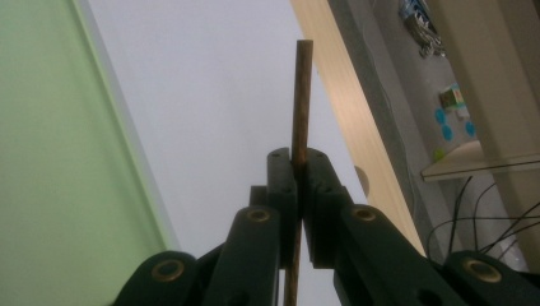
Pixel column 200, row 88 is it farther from camera than the thin brown stick seen at column 301, row 96?
Yes.
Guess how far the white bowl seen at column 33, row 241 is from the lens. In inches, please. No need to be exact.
Not visible.
